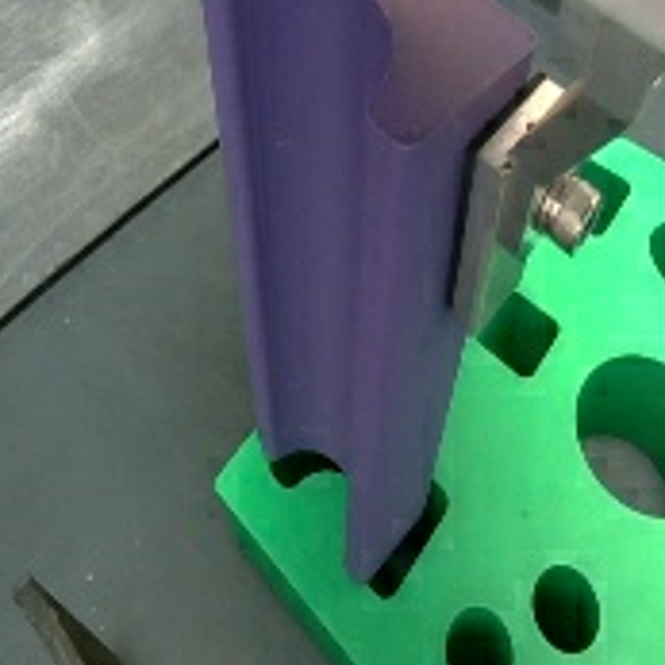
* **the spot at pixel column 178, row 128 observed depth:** 38.4 centimeters
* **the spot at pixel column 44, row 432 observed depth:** 31.3 centimeters
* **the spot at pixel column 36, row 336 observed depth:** 34.3 centimeters
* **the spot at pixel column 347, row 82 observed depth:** 13.4 centimeters
